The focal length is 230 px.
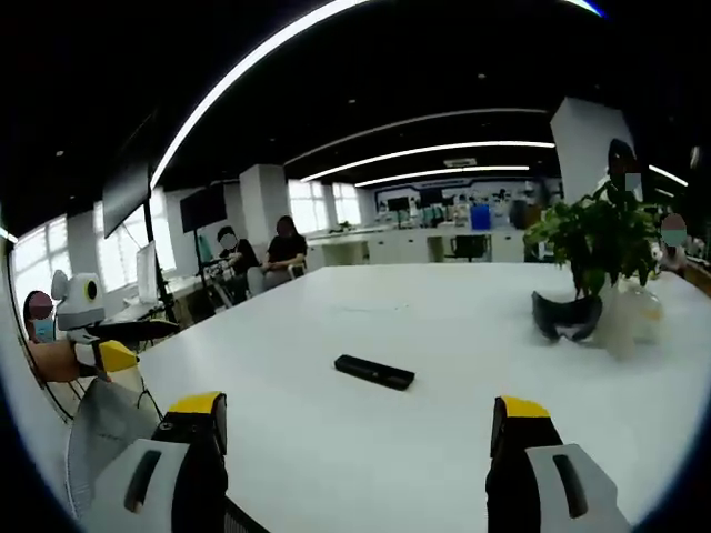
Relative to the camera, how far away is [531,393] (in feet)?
0.816

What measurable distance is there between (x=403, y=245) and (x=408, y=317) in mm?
2154

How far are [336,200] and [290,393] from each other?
492.0 cm

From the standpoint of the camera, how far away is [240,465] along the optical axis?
20.6cm

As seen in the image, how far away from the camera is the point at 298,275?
2.265m

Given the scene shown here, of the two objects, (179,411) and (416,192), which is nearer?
(179,411)

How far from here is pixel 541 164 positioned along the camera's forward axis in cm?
309.8

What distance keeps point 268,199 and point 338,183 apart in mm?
2088

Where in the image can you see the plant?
(596, 239)

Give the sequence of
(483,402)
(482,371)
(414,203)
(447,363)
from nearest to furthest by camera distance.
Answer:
(483,402)
(482,371)
(447,363)
(414,203)

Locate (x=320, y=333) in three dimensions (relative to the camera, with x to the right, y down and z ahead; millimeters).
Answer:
(-90, 124, 570)

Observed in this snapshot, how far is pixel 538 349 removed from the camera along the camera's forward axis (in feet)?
1.108

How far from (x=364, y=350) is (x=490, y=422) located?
290mm

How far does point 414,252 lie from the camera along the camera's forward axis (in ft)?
8.522

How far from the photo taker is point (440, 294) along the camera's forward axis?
0.708m

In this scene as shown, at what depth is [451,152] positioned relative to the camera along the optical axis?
422.4 centimetres

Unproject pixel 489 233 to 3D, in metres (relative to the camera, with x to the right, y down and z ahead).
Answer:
(1.427, -0.539, 2.209)

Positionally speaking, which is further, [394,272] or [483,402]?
[394,272]
